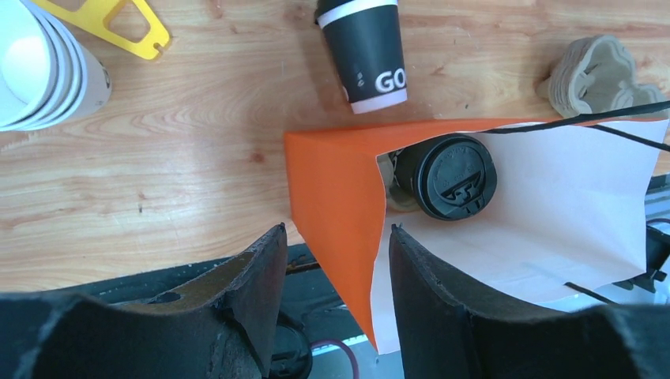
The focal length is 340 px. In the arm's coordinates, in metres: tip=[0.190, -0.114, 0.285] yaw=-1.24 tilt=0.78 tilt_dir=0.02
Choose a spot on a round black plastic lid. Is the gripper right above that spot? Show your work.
Round black plastic lid: at (457, 177)
Spot straight below the gripper: (269, 172)
Offset right in the image ≈ 0.170 m
Offset up in the image ≈ 0.005 m
Image right, in the arm's axes = (cos(yaw), sin(yaw)) = (cos(-1.24), sin(-1.24)) = (0.325, -0.946)
Image up, in the arm's axes = (-sin(yaw), cos(yaw)) = (0.946, 0.325)
Move = offset right × image right + offset up × image up = 0.170 × (0.325, -0.946) + 0.005 × (0.946, 0.325) = (0.060, -0.159) m
New position = tip + move = (0.190, -0.114) + (0.060, -0.159) = (0.250, -0.273) m
Distance to move = √(0.060² + (-0.159)²) = 0.170 m
Lined up (within 0.02 m)? 0.170 ≥ 0.02, so no
